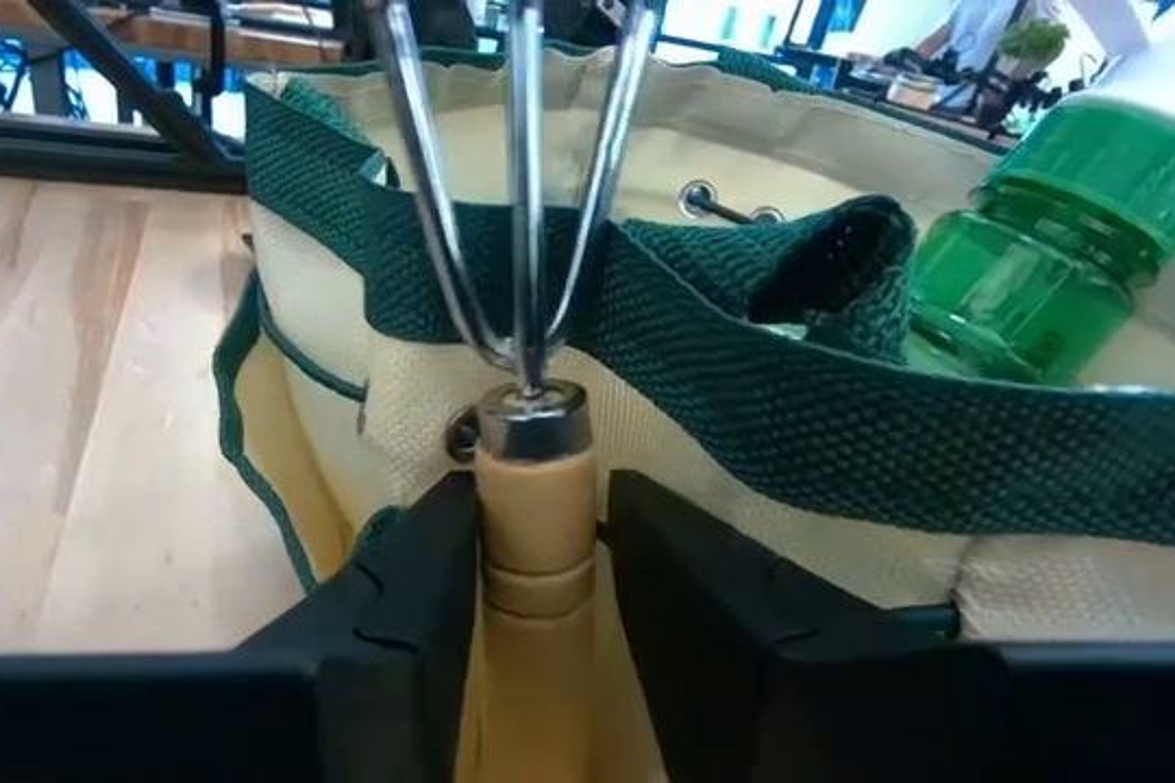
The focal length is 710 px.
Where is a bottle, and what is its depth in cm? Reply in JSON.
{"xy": [1036, 262], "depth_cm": 12.8}
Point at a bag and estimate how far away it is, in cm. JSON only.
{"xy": [978, 496], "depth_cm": 8.1}
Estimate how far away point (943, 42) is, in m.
3.271
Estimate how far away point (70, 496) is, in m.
0.227
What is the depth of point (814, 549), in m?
0.089
